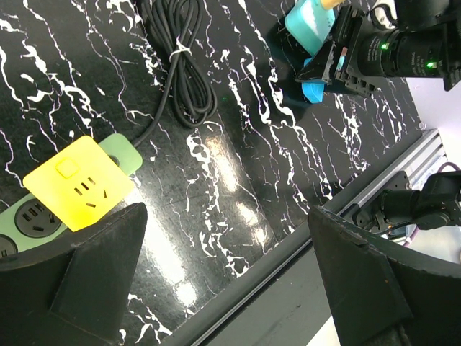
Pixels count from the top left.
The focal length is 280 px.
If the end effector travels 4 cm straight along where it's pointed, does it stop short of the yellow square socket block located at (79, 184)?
yes

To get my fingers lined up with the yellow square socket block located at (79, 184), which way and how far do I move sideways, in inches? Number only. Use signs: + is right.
-4.6

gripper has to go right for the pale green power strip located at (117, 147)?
no

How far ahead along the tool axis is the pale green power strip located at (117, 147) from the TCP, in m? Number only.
0.131

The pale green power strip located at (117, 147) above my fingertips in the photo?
yes

